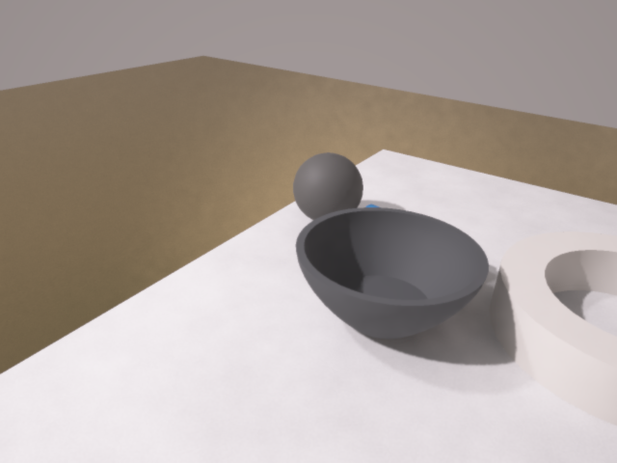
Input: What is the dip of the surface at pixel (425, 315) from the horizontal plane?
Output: 70 deg
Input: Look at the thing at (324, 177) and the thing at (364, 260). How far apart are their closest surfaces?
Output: 4 centimeters
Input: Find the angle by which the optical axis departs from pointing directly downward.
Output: 62 deg
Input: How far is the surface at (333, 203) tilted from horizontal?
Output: 90 deg
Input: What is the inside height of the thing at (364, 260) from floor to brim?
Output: 3 centimeters
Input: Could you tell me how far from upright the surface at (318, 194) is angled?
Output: 12 deg
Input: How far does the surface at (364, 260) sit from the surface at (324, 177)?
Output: 6 centimeters
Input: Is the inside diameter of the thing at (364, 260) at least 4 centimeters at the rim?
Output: Yes
